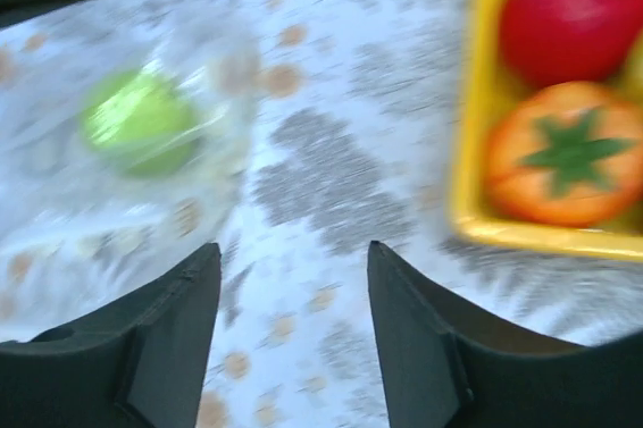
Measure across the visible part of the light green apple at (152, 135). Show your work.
Physical size: about 8.3 cm
Opposite edges: (100, 83), (181, 164)
Size in the image = sqrt((181 - 100)^2 + (164 - 83)^2) = 115 px
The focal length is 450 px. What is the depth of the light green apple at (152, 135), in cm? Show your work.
Distance = focal length * physical size / size in the image = 450 * 8.3 / 115 = 32.5 cm
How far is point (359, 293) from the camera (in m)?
0.295
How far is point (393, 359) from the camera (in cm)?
10.1
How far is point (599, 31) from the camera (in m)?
0.221
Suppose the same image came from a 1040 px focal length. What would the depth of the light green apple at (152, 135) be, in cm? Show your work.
Distance = focal length * physical size / size in the image = 1040 * 8.3 / 115 = 75.1 cm
